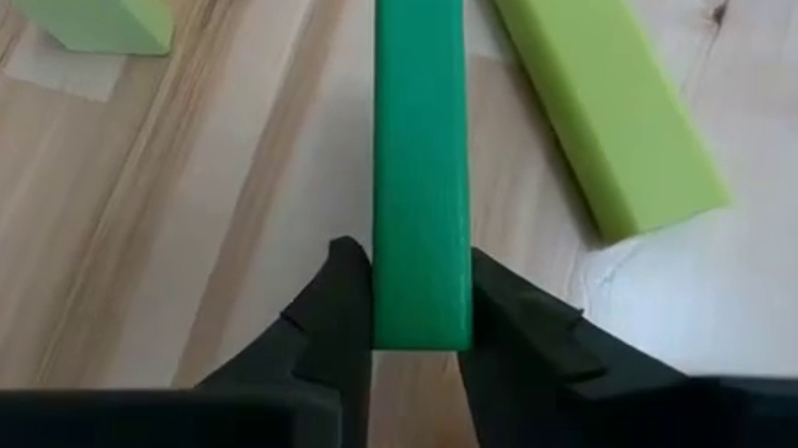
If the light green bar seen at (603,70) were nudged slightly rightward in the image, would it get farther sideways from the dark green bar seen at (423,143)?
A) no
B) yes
B) yes
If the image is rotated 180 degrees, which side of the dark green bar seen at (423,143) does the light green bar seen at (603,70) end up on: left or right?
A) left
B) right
A) left
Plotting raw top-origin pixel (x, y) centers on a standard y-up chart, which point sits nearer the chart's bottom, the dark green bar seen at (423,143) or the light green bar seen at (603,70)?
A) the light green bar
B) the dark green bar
A) the light green bar
